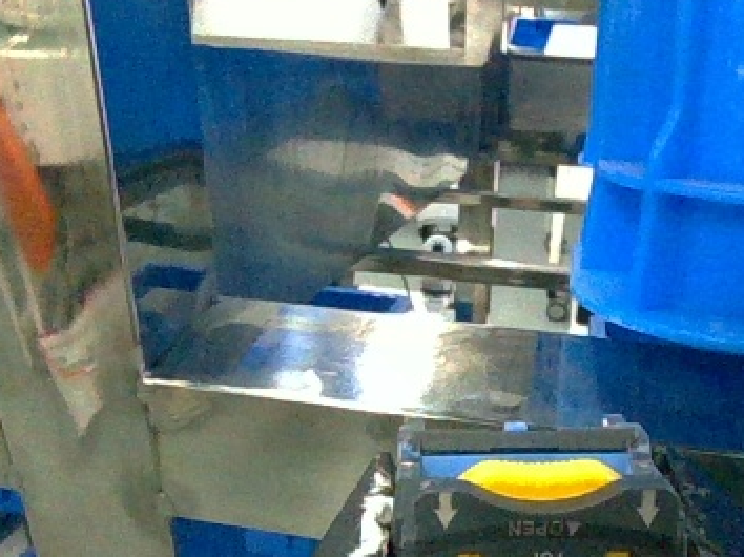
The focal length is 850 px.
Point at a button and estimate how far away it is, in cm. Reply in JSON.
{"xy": [549, 480], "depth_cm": 8.5}
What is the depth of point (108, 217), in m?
0.156
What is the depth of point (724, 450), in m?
0.154
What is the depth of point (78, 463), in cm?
18.4
